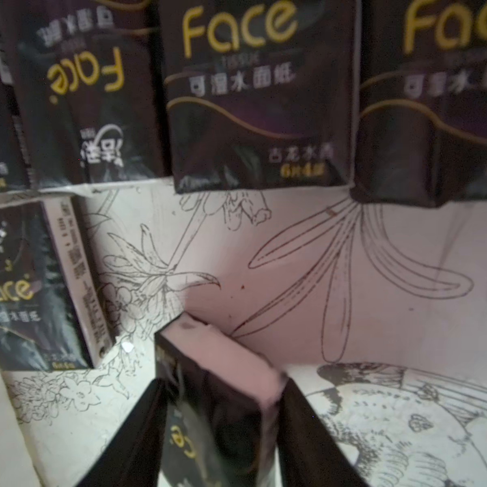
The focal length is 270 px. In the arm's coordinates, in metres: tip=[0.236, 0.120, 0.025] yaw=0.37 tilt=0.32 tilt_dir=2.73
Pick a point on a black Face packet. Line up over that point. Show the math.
Black Face packet: pixel (216, 426)
Spot straight below the gripper: (222, 394)
Error right in the image ≈ 0.001 m
Error up in the image ≈ 0.000 m
Image right, in the arm's axes = (cos(yaw), sin(yaw)) = (cos(0.37), sin(0.37)) = (0.932, 0.362)
Image up, in the arm's axes = (-sin(yaw), cos(yaw)) = (-0.362, 0.932)
Move = error right · image right + error up · image up = 0.001 · (0.932, 0.362) + 0.000 · (-0.362, 0.932) = (0.001, 0.000) m
Goal = tip + move = (0.236, 0.120) + (0.001, 0.000) = (0.237, 0.120) m
Distance to move = √(0.001² + 0.000²) = 0.001 m
Lined up before the move (within 0.02 m)? 0.001 < 0.02, so yes
